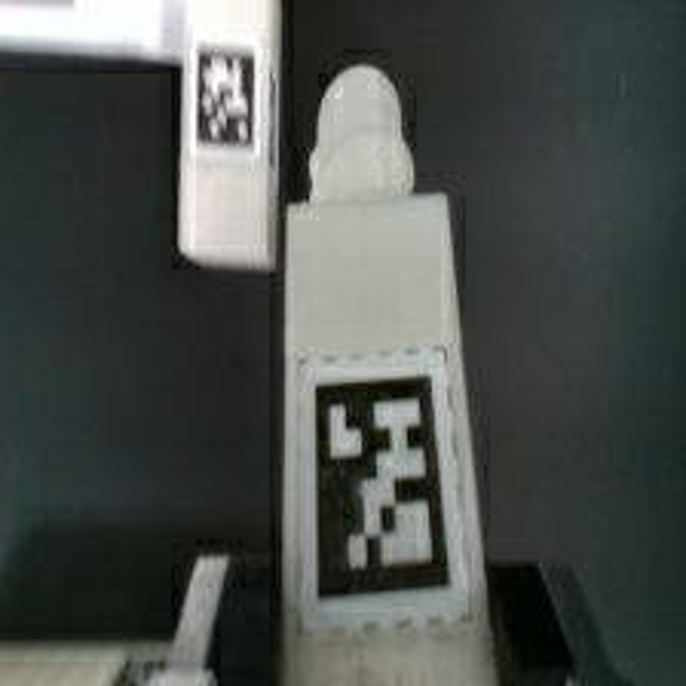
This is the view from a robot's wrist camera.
What distance is the point at <580, 396> from the camera at? 201mm
How much is the distance from the point at <620, 512> to the point at <580, 396>? 32mm
Depth reading at the point at <90, 467>? 194mm
What's the z-distance of the point at <482, 506> from the camera? 199mm
how far away is the point at <460, 298> from the camera in this shot 199mm
distance from camera to the point at <13, 32>? 192mm
What depth would a depth sensor at the camera report for the point at <620, 512>? 202mm
